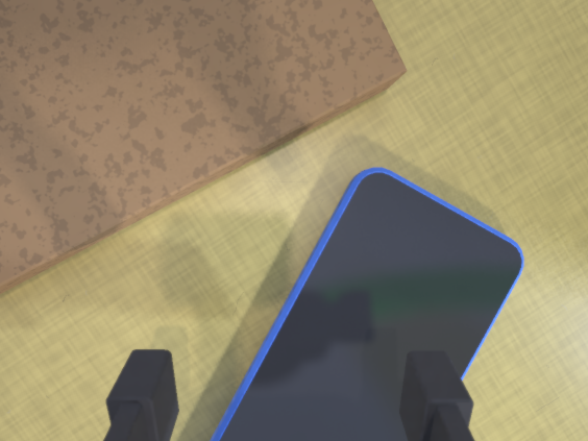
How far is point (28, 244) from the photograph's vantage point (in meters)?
0.125

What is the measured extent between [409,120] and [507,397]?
115mm

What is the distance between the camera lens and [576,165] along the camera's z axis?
0.162 metres

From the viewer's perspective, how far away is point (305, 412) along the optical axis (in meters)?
0.149

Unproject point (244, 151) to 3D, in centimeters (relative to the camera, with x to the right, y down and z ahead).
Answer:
(-1.6, -2.2, 13.0)

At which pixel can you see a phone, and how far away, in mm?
[362, 334], 149 mm

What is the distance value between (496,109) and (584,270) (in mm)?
72

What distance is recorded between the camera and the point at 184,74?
0.417 feet

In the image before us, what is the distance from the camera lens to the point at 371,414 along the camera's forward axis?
0.151 m

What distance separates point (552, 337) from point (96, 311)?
17.5 centimetres

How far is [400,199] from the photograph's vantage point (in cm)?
14.9

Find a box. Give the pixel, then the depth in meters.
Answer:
(131, 100), 0.126 meters

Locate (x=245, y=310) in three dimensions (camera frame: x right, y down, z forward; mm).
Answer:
(-18, 34, 154)

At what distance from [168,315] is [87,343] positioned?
0.103ft

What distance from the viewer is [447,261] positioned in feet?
0.495

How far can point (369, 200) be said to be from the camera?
0.148 meters
